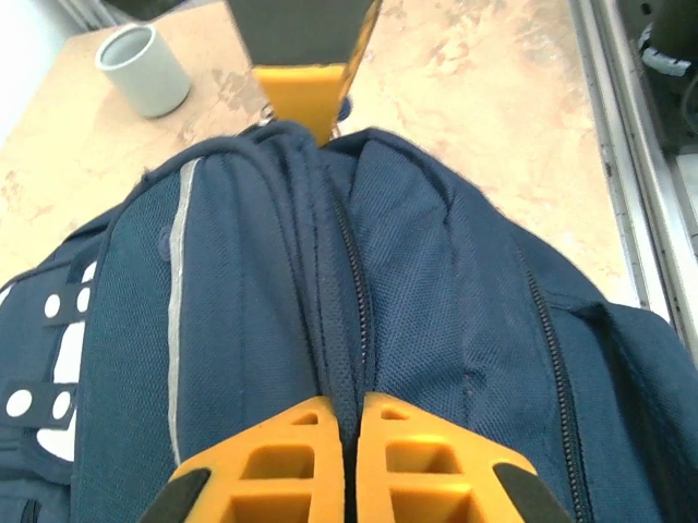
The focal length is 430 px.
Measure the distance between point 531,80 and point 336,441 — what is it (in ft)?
1.30

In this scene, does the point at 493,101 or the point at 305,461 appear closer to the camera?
the point at 305,461

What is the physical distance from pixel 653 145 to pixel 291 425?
354 mm

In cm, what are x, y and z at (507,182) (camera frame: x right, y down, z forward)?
(12.6, -6.1, 33.0)

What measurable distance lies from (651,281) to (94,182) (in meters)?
0.53

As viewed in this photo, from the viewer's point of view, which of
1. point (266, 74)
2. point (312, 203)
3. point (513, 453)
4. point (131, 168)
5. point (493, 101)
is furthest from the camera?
point (131, 168)

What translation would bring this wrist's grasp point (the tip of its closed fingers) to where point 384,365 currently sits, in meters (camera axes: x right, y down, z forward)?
(0.007, -0.010, 0.010)

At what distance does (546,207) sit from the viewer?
31.1cm

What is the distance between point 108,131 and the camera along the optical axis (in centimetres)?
52.0

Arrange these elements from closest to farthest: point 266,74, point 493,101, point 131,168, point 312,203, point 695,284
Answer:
point 312,203
point 266,74
point 695,284
point 493,101
point 131,168

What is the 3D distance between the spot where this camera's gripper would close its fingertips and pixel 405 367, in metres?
0.02

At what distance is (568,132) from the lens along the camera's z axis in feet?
1.11

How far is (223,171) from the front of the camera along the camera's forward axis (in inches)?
5.58

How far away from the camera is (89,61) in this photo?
0.62 metres

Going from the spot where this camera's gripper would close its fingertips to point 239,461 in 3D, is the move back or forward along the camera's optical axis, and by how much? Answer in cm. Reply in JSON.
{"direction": "back", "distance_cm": 2.7}

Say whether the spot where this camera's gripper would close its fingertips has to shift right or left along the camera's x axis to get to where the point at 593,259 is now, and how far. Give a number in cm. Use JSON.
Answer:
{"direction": "right", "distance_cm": 16.5}

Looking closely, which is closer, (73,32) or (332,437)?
(332,437)

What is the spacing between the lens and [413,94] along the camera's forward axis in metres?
0.40

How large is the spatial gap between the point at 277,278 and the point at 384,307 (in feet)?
0.10

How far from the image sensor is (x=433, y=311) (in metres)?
0.11

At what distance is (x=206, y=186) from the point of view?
0.463 ft

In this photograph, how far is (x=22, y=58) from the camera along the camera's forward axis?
655mm

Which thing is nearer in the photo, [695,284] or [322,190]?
[322,190]

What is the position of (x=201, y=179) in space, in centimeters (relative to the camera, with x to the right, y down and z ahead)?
(-4.8, -2.7, 14.2)

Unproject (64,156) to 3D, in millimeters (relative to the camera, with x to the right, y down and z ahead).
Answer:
(-344, -129, 520)

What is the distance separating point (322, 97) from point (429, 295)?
9.1 centimetres

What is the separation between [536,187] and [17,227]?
53.8 centimetres
